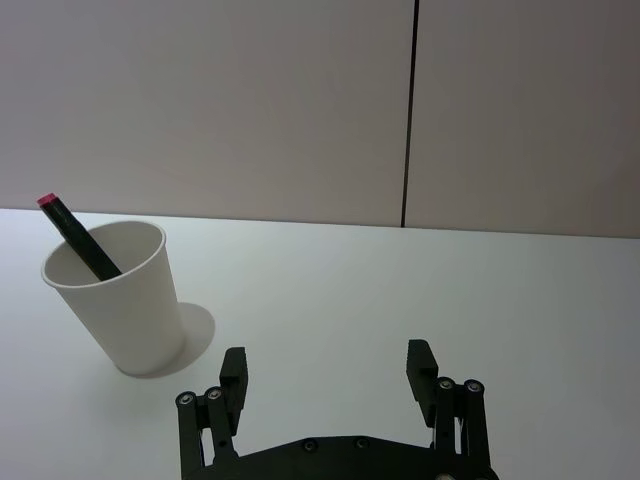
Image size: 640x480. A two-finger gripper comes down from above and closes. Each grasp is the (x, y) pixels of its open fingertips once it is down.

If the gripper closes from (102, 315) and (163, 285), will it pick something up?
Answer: No

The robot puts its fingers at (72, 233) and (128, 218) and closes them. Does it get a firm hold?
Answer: No

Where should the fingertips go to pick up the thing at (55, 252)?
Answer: [[39, 241], [157, 212]]

